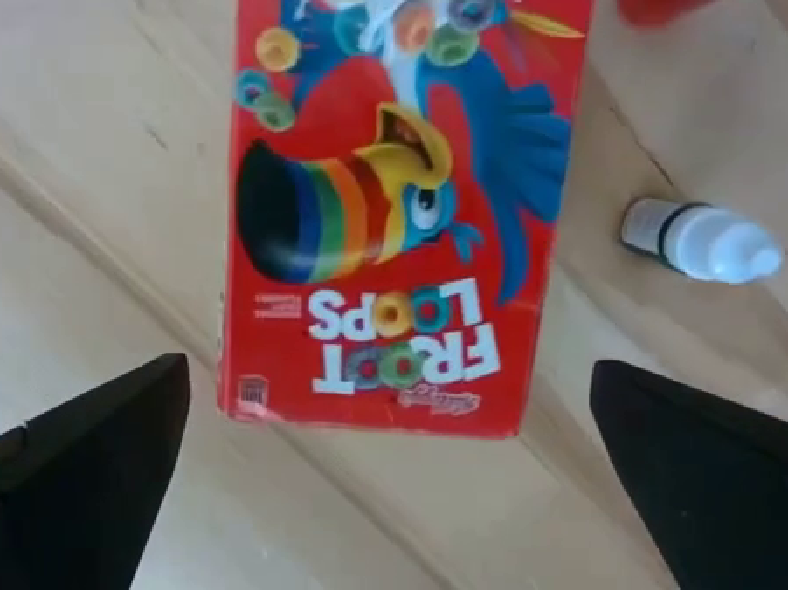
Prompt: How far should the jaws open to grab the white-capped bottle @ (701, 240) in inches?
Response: About 0.7 in, judging by the image.

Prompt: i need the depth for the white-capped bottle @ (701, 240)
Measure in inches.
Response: I'd estimate 5.2 in.

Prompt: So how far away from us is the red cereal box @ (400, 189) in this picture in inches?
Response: Estimated at 4.8 in.

